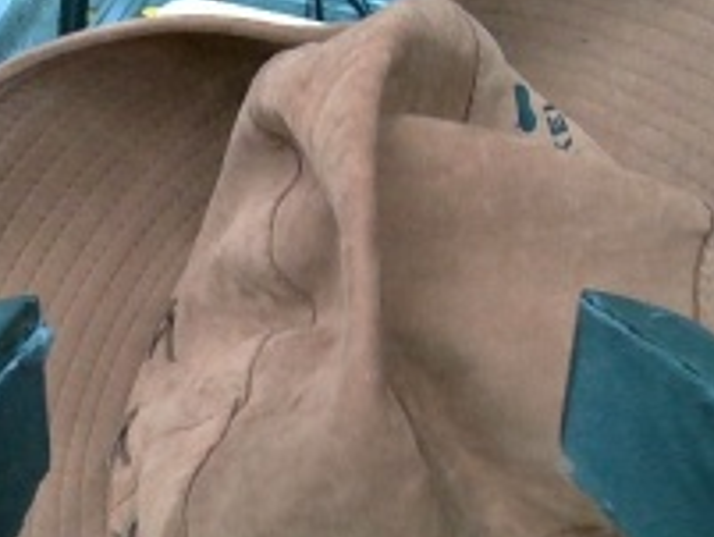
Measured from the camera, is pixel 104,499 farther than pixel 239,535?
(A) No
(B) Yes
B
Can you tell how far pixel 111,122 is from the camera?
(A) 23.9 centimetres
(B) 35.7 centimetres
A
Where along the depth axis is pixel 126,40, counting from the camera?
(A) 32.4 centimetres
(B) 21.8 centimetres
B
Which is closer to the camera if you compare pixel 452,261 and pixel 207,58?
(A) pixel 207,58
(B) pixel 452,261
B
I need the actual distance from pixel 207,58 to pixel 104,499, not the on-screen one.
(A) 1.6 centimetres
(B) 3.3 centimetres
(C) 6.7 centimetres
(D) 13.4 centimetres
D
